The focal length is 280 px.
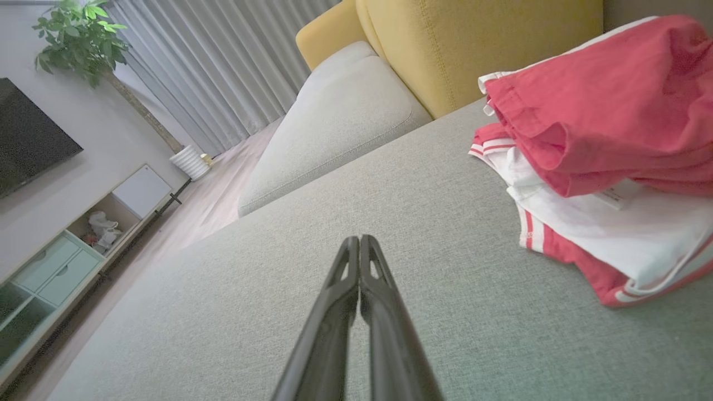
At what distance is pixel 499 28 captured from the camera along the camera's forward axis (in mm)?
445

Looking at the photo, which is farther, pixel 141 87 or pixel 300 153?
pixel 141 87

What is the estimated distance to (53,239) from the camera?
5.627 ft

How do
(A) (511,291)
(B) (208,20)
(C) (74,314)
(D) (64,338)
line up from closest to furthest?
(A) (511,291) < (D) (64,338) < (C) (74,314) < (B) (208,20)

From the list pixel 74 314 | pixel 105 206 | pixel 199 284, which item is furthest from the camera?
pixel 105 206

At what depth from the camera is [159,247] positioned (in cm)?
210.7

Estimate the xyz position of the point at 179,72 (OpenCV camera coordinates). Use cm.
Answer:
(-223.6, -189.9, 337.5)

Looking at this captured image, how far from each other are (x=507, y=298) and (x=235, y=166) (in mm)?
3071

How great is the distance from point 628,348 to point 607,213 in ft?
0.271

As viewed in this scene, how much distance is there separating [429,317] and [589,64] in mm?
218

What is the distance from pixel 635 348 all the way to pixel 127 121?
158.37 inches

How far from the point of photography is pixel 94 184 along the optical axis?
2.399 metres

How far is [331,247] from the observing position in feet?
0.972

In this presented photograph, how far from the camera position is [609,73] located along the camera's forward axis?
6.96 inches

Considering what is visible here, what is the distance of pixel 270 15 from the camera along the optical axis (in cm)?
308.6

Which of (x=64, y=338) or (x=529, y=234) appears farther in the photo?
(x=64, y=338)

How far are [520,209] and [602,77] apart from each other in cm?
10.2

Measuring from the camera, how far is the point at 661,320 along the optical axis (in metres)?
0.133

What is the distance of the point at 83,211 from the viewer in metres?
2.031

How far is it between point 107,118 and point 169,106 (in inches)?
40.38

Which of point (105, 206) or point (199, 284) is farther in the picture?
point (105, 206)

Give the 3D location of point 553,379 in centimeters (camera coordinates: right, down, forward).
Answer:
(10.4, 8.3, 14.1)

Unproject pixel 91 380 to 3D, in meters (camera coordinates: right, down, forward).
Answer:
(-0.376, 0.223, 0.369)
